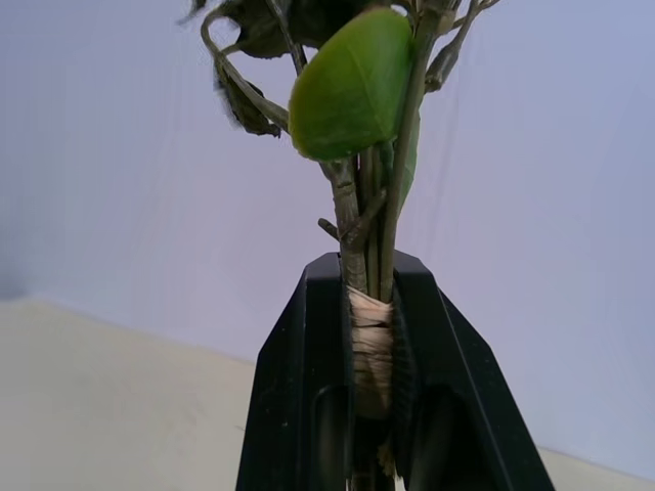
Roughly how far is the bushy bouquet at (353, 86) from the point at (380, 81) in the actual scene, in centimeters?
0.5
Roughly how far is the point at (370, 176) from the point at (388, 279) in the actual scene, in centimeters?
2.0
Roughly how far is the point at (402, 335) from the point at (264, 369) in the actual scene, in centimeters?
2.3
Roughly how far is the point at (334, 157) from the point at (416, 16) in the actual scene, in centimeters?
3.0
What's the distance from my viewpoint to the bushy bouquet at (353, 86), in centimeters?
6.2
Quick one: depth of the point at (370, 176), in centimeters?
7.1
